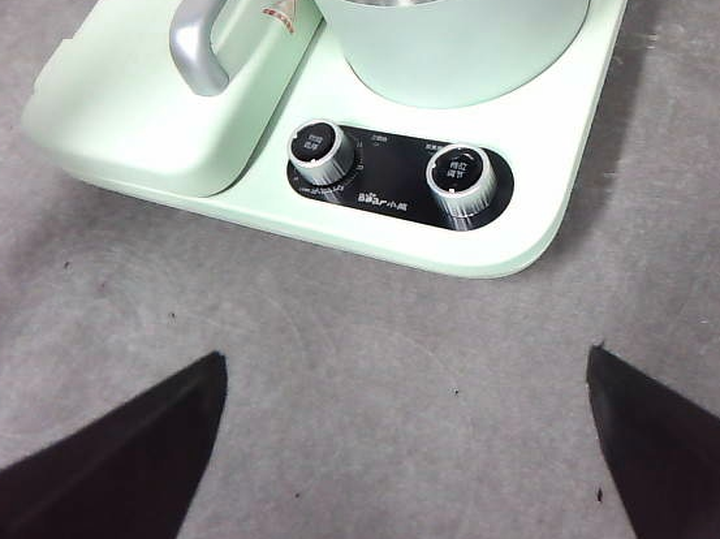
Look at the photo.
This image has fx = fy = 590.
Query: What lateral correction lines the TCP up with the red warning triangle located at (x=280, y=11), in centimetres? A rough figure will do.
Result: Just about 8 centimeters to the left.
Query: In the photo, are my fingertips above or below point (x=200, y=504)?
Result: The fingertips appear above point (x=200, y=504) in the photo.
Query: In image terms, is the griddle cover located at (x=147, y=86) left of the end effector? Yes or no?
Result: Yes
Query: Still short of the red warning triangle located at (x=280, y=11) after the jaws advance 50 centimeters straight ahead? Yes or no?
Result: No
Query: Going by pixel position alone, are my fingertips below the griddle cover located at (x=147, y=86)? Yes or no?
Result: Yes.
